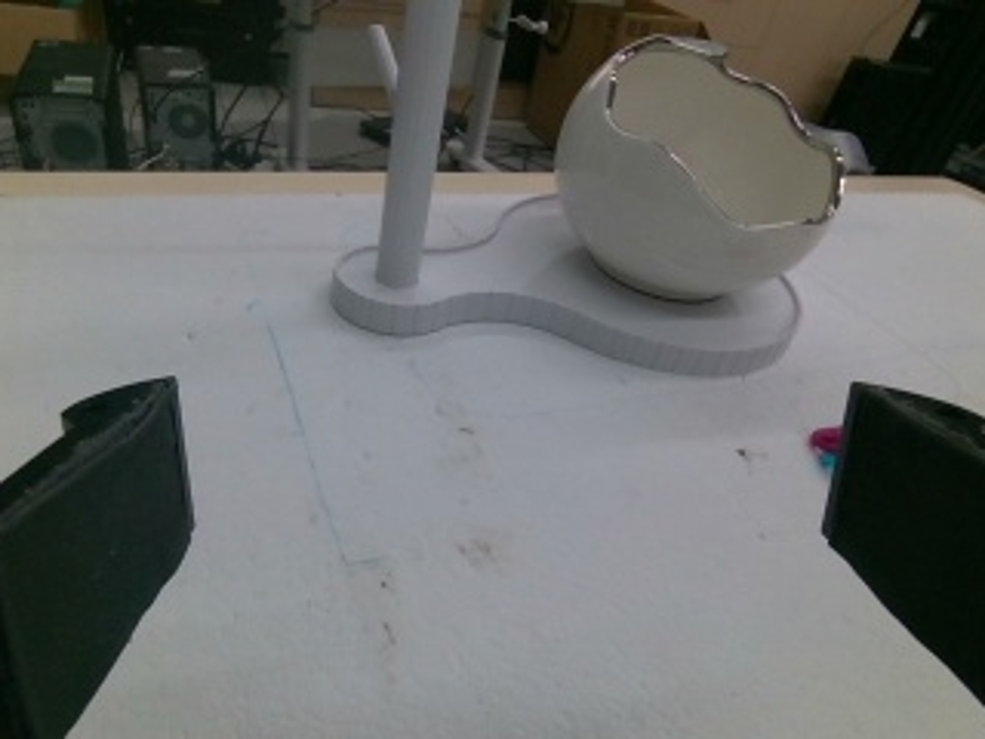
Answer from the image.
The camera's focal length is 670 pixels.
Question: To move the white bowl at 715,130 off the picture by the shortest route, should it be slid left or right?
Answer: Right

Question: Taking min over x of the image's centre point and the white bowl at 715,130, which would be picked, the centre or the object?
Answer: The centre

